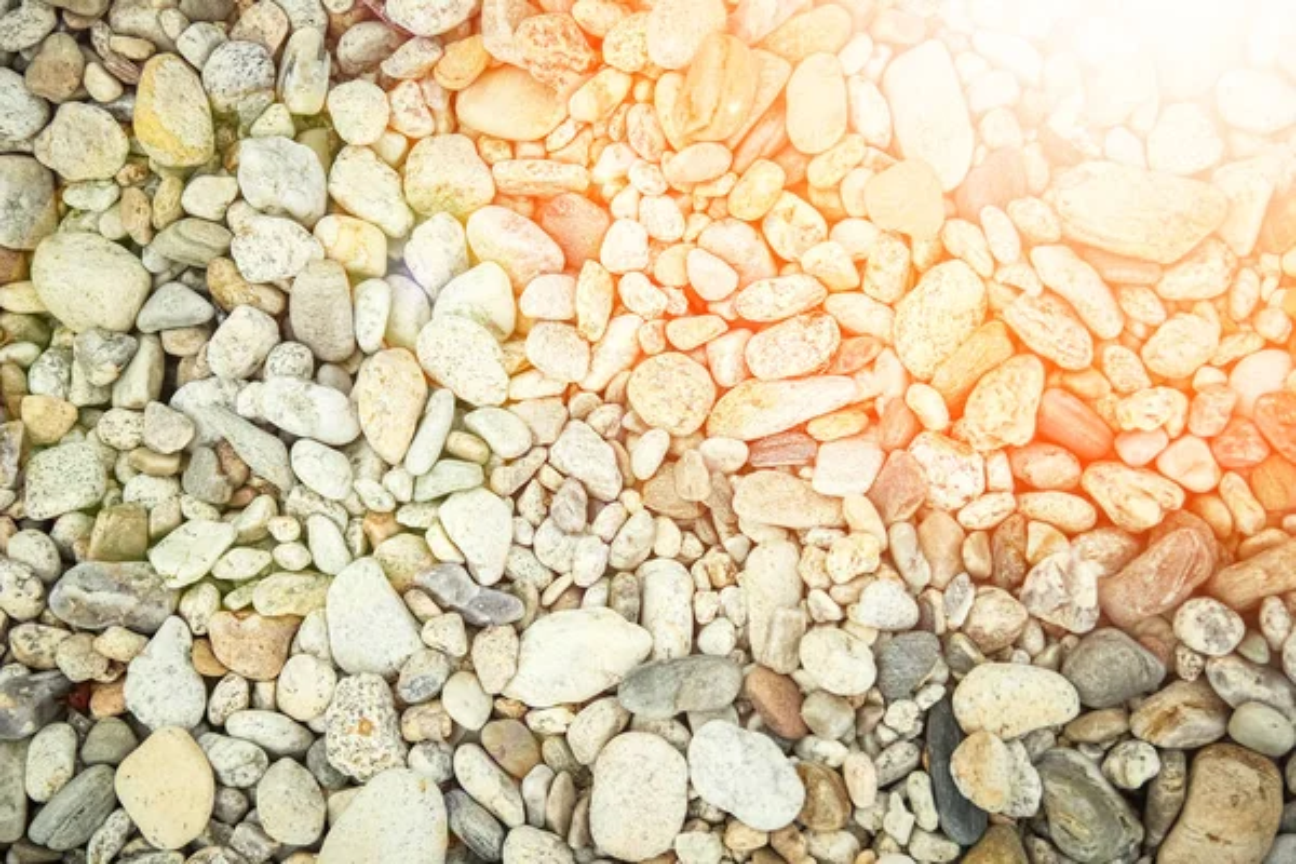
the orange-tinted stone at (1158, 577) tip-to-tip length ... 4 cm.
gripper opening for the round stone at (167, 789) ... 3 cm.
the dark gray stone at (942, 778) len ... 4 cm.
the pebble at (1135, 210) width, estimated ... 3 cm.
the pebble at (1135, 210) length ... 6 cm.
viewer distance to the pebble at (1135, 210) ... 56 cm.
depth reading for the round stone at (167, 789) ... 55 cm.
